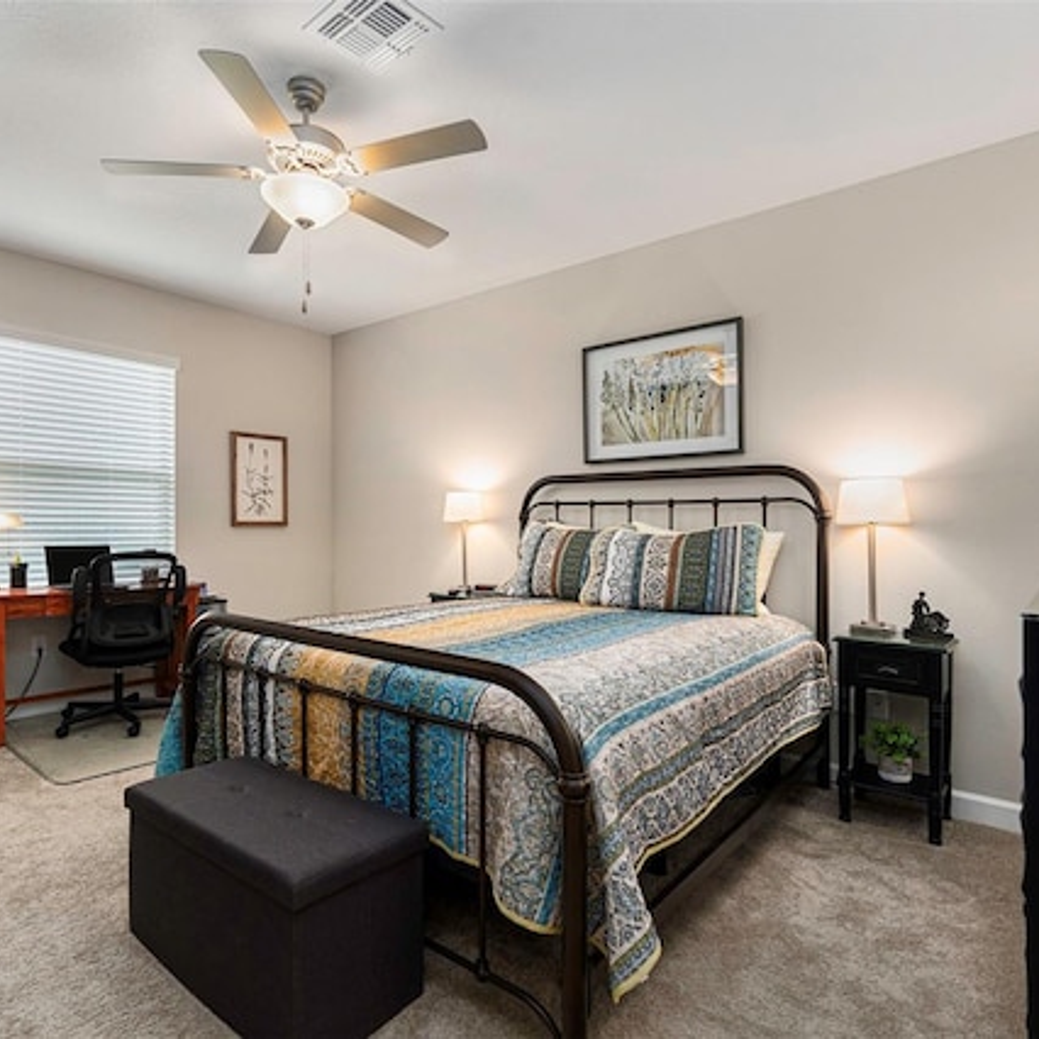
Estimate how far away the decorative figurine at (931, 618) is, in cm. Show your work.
Opposite edges: (924, 592), (924, 641)
Actual span ≈ 20.2 cm
Apparent span = 641 − 592 = 49 px
Focal length ≈ 690 px
Depth = focal length × actual span ÷ apparent span = 690 × 20.2 ÷ 49 = 284.4 cm
